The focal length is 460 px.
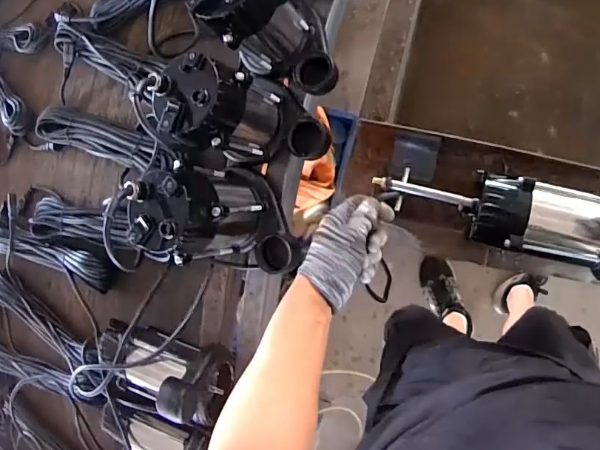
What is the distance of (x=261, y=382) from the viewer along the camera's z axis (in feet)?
1.363

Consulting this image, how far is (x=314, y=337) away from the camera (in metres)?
0.471

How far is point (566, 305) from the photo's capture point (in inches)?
46.90

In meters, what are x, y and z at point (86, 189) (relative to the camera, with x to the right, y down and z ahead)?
(-0.377, -0.054, 0.727)

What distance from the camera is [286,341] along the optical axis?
43.8 cm

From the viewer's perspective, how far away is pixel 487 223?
480 mm

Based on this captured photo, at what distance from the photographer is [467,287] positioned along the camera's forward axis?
1286 millimetres

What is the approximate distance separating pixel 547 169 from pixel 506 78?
0.188m

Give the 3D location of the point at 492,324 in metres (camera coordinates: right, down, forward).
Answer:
(0.568, 0.309, 1.267)

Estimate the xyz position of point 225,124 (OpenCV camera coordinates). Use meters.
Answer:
(-0.084, -0.105, 0.480)

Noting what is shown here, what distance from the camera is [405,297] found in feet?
4.308

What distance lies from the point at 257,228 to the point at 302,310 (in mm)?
168

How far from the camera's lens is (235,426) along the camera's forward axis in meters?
0.405

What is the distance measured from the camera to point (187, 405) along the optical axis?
546mm

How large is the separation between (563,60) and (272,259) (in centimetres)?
54.7
